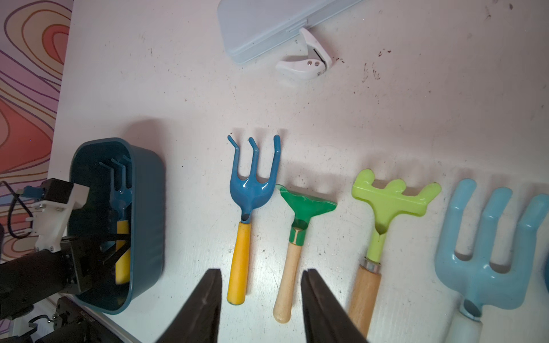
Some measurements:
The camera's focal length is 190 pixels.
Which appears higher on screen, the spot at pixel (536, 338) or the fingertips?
The fingertips.
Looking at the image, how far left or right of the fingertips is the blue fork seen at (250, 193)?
Left: 2.3 centimetres.
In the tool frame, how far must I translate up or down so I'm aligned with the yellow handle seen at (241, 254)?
Down: 12.3 centimetres.
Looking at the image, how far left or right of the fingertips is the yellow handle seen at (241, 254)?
Left: 3.4 centimetres.
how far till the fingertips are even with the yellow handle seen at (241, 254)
12.5 centimetres.
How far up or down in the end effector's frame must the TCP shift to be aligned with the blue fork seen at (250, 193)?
Down: 5.8 centimetres.
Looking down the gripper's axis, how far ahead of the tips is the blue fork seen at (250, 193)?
16.5 centimetres.
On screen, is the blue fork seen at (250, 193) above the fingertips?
Yes.
